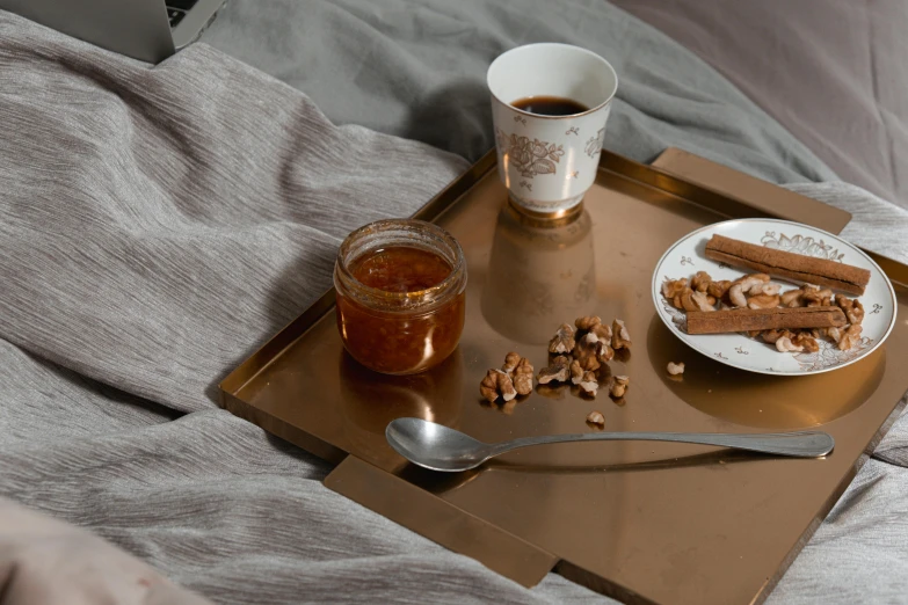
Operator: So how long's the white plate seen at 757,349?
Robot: 0.12 meters.
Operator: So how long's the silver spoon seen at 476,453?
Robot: 0.20 meters.
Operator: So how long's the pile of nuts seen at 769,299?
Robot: 0.10 meters.
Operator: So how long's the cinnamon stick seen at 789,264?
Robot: 0.08 meters.
